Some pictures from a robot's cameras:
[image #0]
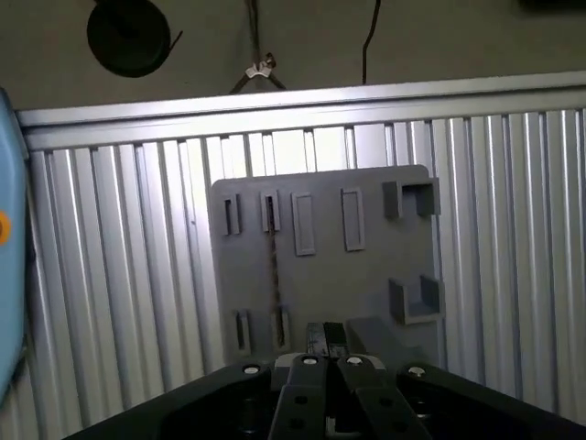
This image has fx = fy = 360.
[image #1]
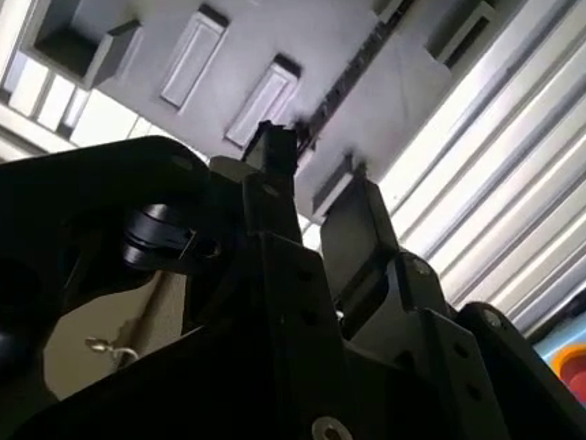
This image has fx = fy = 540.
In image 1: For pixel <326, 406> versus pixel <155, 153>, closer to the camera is pixel <326, 406>.
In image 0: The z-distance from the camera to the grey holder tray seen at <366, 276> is 34.8 centimeters.
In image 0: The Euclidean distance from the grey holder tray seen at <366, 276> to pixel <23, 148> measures 32.3 centimeters.
